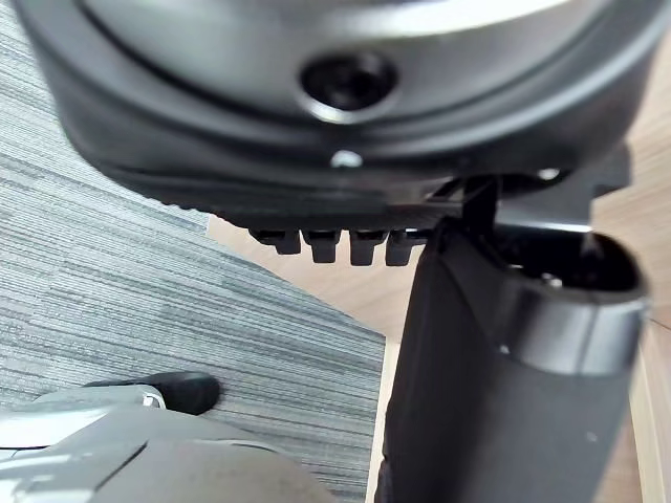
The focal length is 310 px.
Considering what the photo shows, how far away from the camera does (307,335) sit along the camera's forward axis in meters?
0.656

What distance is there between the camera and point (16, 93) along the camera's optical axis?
1.730ft

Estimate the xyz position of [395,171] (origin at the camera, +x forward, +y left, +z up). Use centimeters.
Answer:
(5.1, -0.7, 1.6)

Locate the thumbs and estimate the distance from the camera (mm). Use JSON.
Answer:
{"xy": [493, 398], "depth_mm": 49}

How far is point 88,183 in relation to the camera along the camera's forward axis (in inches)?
21.61

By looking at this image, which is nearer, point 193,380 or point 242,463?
point 242,463

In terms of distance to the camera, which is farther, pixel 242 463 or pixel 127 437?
pixel 127 437

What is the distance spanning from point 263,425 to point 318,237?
1.879ft

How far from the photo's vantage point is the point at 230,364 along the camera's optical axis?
1.907 feet

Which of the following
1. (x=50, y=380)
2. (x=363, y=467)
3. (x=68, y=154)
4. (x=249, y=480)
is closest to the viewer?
(x=249, y=480)

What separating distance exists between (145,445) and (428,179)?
17.0 cm

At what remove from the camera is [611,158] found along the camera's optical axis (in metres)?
0.049

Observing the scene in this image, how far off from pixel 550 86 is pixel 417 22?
18 millimetres

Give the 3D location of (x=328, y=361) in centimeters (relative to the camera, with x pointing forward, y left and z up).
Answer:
(66.5, 4.5, -19.0)

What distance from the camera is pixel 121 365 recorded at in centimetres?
51.4

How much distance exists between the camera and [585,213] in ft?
0.166

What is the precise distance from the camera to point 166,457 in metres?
0.122
